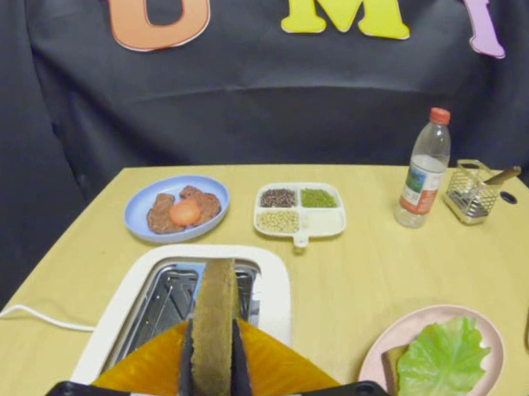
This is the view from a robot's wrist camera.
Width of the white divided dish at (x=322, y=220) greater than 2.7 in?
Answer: Yes.
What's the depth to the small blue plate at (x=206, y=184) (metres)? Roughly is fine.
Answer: 0.60
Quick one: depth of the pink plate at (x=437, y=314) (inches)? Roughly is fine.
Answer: 9
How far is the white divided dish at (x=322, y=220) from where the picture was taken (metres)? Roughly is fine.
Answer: 0.46
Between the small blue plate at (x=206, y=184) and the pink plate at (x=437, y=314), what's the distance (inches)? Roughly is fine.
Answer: 20
